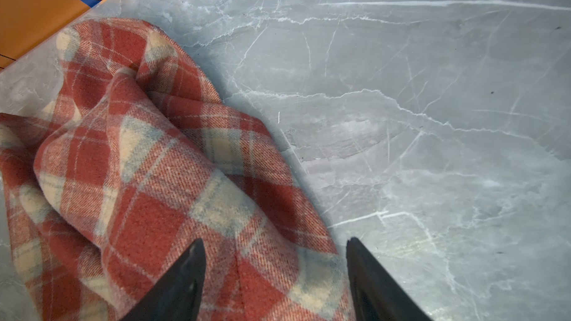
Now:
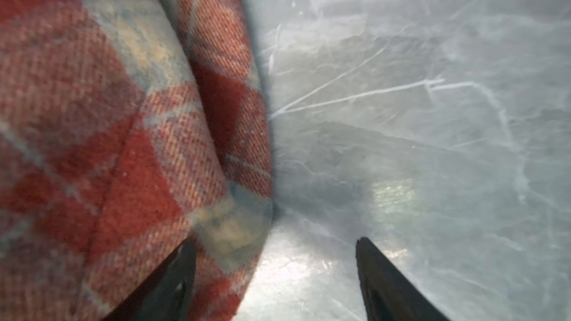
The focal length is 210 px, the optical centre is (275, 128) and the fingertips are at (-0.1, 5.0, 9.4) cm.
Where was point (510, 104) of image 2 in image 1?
[430, 225]
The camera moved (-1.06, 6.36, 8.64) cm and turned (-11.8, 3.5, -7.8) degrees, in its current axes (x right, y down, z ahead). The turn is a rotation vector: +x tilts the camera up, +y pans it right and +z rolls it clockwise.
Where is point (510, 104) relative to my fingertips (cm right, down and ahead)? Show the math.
Same point in image 1: (430, 225)
Lens distortion: small
With the camera's turn undone = (430, 225) rotated by (11.8, -3.5, 7.8) degrees = (391, 191)
Disparity in x = 391 − 510 = -119 px
Pixels from centre = 391 − 275 = 116 px
Depth = (focal length × move right − pixels from centre × move ahead) / disparity = (210 × (-1.06) − 116 × 8.64) / (-119) = (-222.6 − 1002.24) / (-119) = -1224.84 / (-119) = 10.3 cm
Right of the camera = (x − centre x) × depth / focal length = (510 − 275) × 10.3 / 210 = 11.5 cm
Down from the camera = (y − centre y) × depth / focal length = (104 − 128) × 10.3 / 210 = -1.2 cm
From the fingertips = (right, down, depth) − fingertips = (11.5, -1.2, 10.3) − (-0.1, 5.0, 9.4) = (11.6, -6.2, 0.9) cm
Between the fingers? no
